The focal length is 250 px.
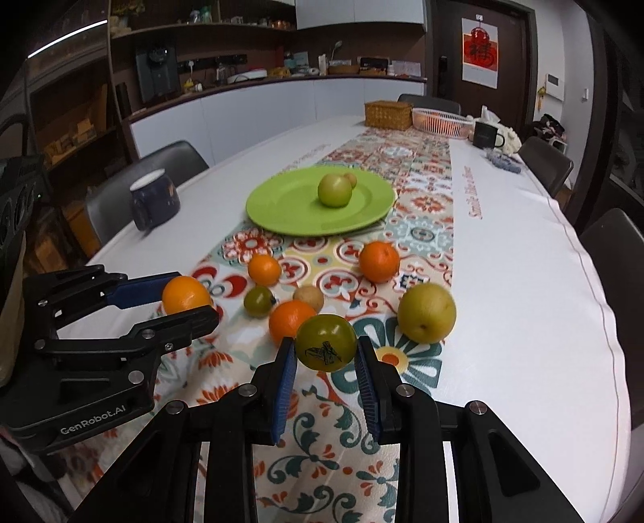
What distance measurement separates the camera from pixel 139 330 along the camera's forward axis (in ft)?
0.302

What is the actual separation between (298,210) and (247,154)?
0.406 meters

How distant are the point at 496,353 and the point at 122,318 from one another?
40.2 cm

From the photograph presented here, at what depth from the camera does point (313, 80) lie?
1559mm

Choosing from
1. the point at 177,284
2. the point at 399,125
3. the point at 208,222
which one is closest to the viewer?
the point at 177,284

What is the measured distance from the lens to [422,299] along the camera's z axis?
0.170 meters

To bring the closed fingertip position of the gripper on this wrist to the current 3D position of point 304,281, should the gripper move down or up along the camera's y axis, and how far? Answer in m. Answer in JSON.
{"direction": "up", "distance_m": 0.032}

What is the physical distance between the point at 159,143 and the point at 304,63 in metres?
1.752

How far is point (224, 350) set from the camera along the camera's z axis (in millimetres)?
198

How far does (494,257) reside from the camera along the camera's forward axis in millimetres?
262

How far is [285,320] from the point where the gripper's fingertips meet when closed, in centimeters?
5.6

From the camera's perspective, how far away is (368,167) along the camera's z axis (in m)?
0.470

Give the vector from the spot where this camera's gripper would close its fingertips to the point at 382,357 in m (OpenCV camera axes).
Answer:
(0.044, 0.027, 0.057)

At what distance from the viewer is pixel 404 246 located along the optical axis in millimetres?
283

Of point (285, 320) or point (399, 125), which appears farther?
point (399, 125)

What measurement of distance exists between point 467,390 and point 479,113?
2.409m

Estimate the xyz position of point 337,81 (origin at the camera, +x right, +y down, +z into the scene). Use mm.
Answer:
(96, -1552, 1518)

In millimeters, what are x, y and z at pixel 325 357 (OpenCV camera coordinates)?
(0, 34, 103)

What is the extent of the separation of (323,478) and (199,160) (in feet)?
2.410

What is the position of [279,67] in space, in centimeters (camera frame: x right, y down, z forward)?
(-42.4, -192.5, 164.2)

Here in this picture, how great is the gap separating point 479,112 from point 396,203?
2.179 metres

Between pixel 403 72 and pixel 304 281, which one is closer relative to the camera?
pixel 304 281

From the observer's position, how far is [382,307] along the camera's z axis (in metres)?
0.222

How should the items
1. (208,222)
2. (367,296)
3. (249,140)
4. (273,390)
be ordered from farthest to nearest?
(249,140), (208,222), (367,296), (273,390)

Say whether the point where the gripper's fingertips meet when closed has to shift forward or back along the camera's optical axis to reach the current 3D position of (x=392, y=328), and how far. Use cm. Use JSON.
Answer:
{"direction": "forward", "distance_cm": 7.5}

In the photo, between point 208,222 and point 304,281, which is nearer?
point 304,281

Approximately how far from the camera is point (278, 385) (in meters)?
0.078
